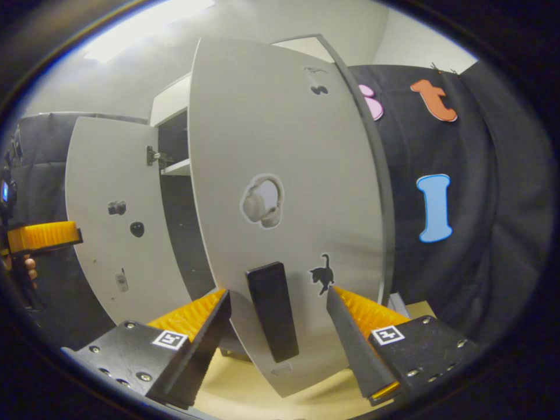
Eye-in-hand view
Prompt: closest to cam between the spot at pixel (356, 130) and the spot at pixel (245, 305)?
Response: spot at pixel (245, 305)

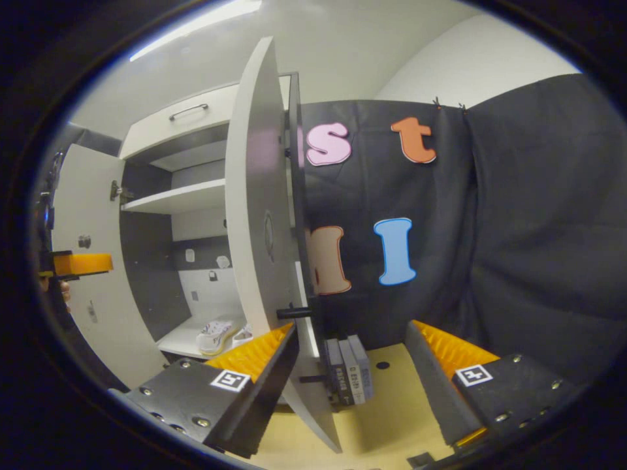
Prompt: closest to cam between the spot at pixel (368, 127) and the spot at pixel (238, 373)?
Response: spot at pixel (238, 373)

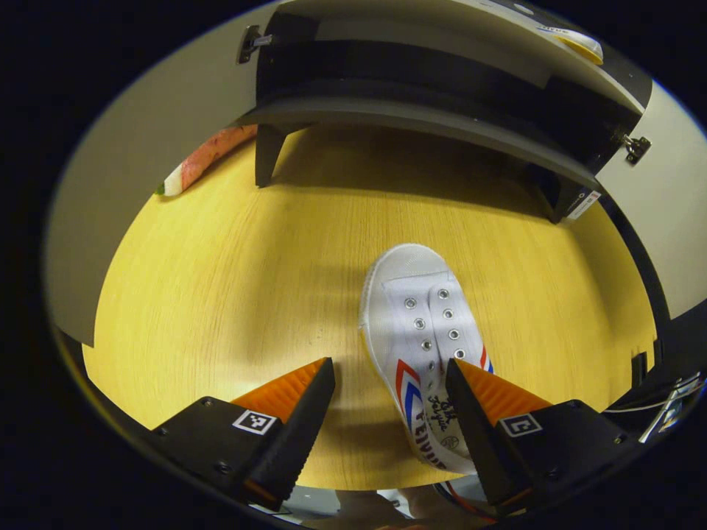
Prompt: closest to cam between the shoe cabinet at (437, 110) and the white canvas shoe at (419, 324)?
Response: white canvas shoe

